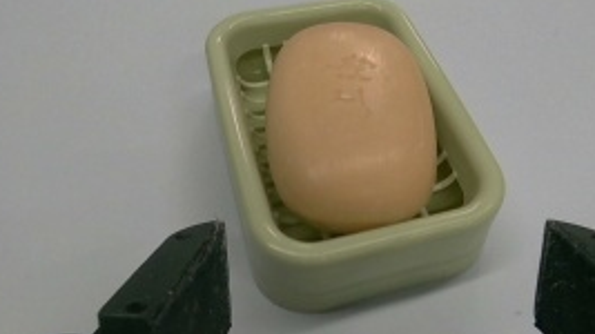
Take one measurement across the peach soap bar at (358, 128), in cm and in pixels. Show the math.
Real span ≈ 5.5 cm
Endpoints: (266, 128), (433, 128)
Span in pixels = 433 - 266 = 167 px
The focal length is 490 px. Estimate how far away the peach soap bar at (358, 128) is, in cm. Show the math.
Depth = focal length * real span / span in pixels = 490 * 5.5 / 167 = 16.1 cm
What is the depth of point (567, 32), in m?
0.246
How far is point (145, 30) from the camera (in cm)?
24.0
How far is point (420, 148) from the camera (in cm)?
15.3
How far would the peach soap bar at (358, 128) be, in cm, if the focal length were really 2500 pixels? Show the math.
Depth = focal length * real span / span in pixels = 2500 * 5.5 / 167 = 82.3 cm
